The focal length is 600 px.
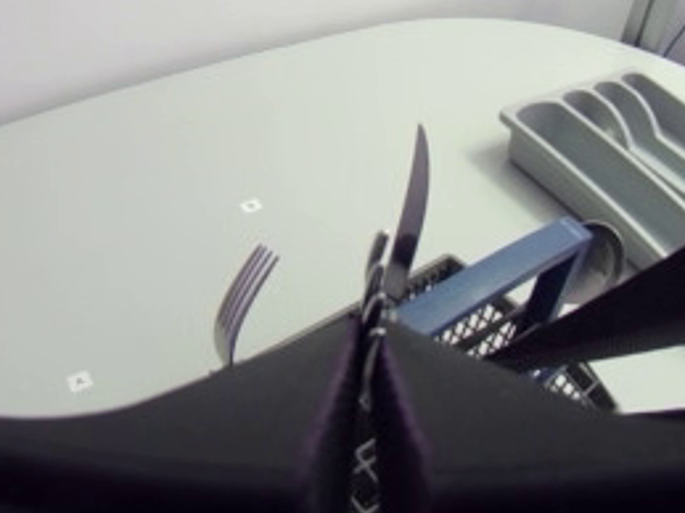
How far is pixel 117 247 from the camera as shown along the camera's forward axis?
20.18 inches

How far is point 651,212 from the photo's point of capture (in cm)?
57.5

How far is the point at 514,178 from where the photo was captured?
625 millimetres

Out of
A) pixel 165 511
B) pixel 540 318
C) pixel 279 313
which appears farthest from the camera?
pixel 279 313

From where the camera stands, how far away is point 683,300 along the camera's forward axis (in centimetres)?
12.1

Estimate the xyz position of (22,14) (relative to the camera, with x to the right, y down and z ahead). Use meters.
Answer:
(-0.360, -0.256, 0.558)

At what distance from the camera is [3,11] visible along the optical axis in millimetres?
543

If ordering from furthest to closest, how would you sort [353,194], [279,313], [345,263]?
1. [353,194]
2. [345,263]
3. [279,313]

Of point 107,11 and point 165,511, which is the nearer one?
point 165,511

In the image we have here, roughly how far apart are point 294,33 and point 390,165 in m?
0.307

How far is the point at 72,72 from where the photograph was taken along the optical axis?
64.6cm

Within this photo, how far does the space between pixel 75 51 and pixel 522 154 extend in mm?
529

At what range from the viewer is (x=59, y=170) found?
57.2cm

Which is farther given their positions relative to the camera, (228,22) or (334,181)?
(228,22)

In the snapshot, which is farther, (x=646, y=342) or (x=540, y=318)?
(x=540, y=318)

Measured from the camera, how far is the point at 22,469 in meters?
0.041

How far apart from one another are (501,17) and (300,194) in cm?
68.2

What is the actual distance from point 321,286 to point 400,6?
568 mm

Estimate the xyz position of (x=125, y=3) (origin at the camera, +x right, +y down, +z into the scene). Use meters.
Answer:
(-0.260, -0.290, 0.628)

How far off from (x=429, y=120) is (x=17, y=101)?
49.9 cm

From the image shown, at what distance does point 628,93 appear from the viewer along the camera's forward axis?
679mm

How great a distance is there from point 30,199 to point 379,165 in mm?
363

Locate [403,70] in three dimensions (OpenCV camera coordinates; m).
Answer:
(0.080, -0.246, 0.763)
